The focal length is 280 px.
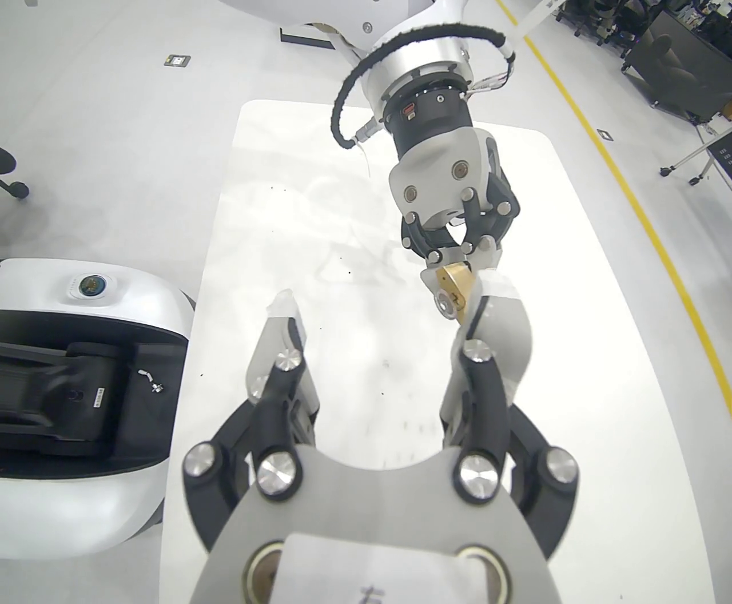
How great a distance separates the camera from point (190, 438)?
250 mm

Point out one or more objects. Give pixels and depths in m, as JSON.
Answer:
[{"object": "brass lock", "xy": [457, 285], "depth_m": 0.173}]

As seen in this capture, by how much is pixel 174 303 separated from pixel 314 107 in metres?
0.58

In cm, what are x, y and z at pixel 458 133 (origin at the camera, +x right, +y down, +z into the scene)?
(5.6, -10.0, 17.3)

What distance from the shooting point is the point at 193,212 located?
1276 mm

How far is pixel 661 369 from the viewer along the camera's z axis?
1.25 metres

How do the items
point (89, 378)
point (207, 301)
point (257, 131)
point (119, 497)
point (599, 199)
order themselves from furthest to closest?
1. point (599, 199)
2. point (89, 378)
3. point (119, 497)
4. point (257, 131)
5. point (207, 301)

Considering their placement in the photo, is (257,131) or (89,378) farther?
(89,378)

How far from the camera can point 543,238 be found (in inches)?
16.82

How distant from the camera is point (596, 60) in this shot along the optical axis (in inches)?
120.26

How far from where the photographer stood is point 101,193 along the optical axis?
1.23 meters

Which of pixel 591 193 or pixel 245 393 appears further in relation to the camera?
pixel 591 193

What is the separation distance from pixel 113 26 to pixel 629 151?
4314 mm

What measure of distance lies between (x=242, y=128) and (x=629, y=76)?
4.98 meters

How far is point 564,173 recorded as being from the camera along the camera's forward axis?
50.6 cm

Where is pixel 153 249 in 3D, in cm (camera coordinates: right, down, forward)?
(-98.3, -17.7, 116.4)

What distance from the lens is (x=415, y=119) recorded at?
7.25 inches

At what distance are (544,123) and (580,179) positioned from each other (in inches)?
23.90
